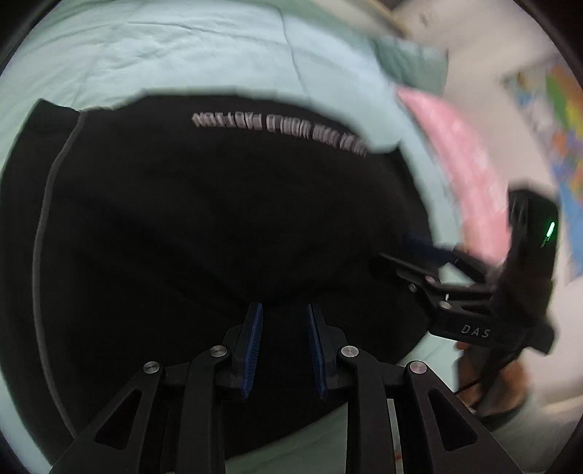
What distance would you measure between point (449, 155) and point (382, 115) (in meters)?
0.27

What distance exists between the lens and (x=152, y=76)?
0.661 ft

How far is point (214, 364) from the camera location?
2.88 inches

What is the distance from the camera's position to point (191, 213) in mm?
187

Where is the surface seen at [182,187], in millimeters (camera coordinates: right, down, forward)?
(-97, -55, 188)

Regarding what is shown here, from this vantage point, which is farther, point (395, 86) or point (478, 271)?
point (395, 86)

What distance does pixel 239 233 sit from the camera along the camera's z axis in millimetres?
202

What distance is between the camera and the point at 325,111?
34.4 centimetres

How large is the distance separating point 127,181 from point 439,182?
681 mm

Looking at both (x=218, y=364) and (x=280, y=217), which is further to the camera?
(x=280, y=217)

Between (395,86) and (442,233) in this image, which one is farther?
(395,86)

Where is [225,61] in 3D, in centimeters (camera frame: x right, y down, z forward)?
(-10.0, -30.2, 26.5)

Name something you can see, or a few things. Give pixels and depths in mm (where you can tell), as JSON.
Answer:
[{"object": "black garment", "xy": [219, 218], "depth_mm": 197}, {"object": "green pillow", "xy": [411, 61]}, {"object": "mint-green bedcover", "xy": [182, 47]}, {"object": "colourful map", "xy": [561, 127]}, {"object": "pink cloth", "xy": [466, 163], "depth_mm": 495}]

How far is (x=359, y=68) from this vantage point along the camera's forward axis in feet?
1.56

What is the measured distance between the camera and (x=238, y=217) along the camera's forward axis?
0.20 m

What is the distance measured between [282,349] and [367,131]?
0.41m

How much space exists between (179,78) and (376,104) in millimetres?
456

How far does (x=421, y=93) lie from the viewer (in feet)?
1.80
